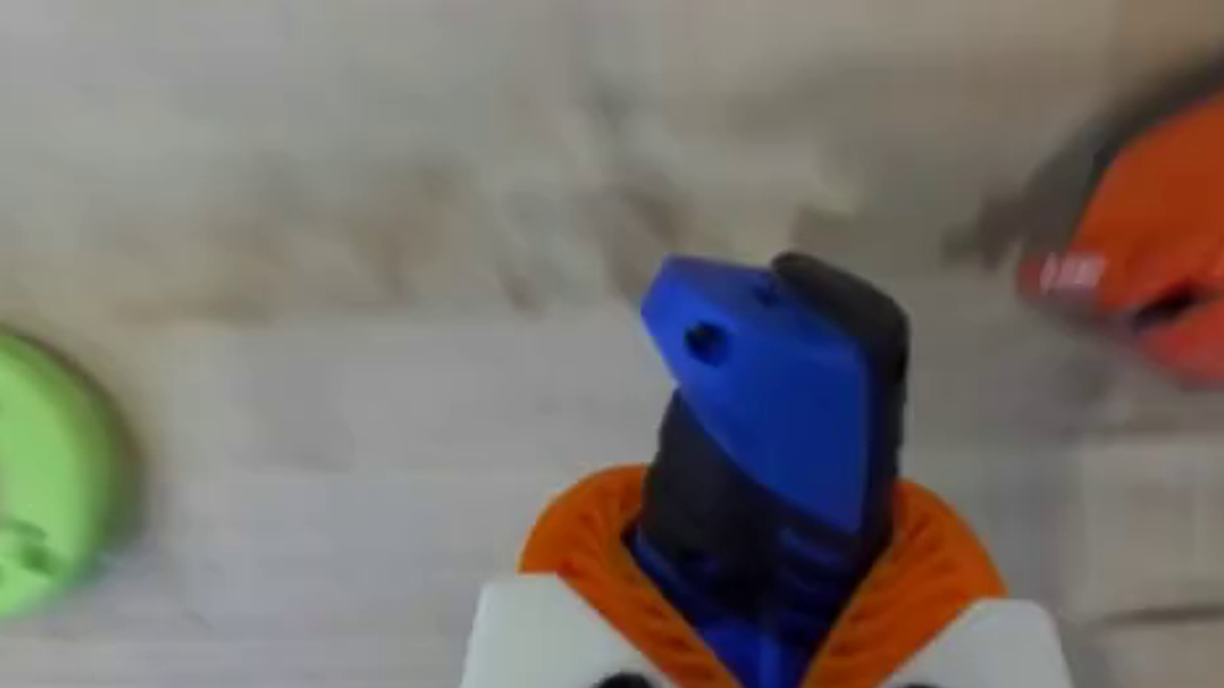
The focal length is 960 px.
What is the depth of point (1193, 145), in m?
0.237
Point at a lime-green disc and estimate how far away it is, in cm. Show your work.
Pixel: (14, 445)
Edges: (14, 337), (14, 613)
Apparent span = 613 - 337 = 276 px
Actual span: about 8.5 cm
Distance = focal length * actual span / apparent span = 960 * 8.5 / 276 = 29.6 cm
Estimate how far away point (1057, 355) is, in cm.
30.3
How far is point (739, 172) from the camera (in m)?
0.289
